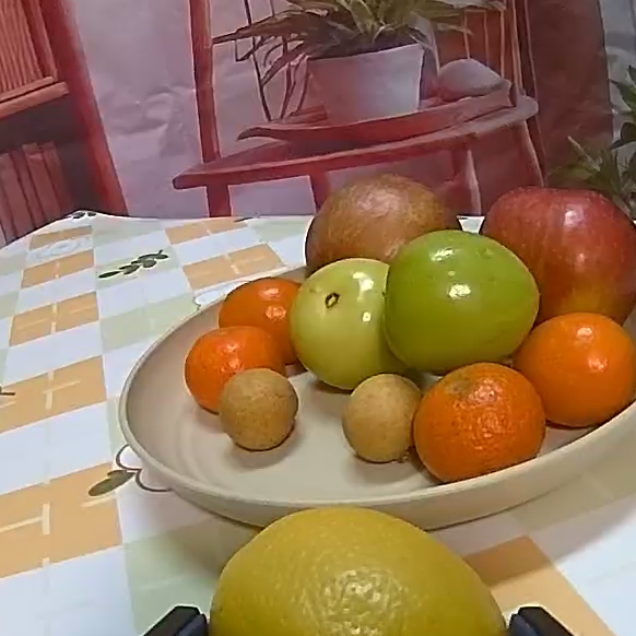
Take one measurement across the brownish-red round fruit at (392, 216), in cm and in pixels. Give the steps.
True span ≈ 5.7 cm
Edges: (309, 229), (450, 208)
Span in pixels = sqrt((450 - 309)^2 + (229 - 208)^2) = 143 px
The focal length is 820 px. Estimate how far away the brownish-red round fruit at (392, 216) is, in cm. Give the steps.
Depth = focal length * true span / span in pixels = 820 * 5.7 / 143 = 32.7 cm
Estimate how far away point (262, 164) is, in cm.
92.1
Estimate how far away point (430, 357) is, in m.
0.243
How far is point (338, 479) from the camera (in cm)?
25.6
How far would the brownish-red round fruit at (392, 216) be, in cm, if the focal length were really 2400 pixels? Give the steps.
Depth = focal length * true span / span in pixels = 2400 * 5.7 / 143 = 95.7 cm
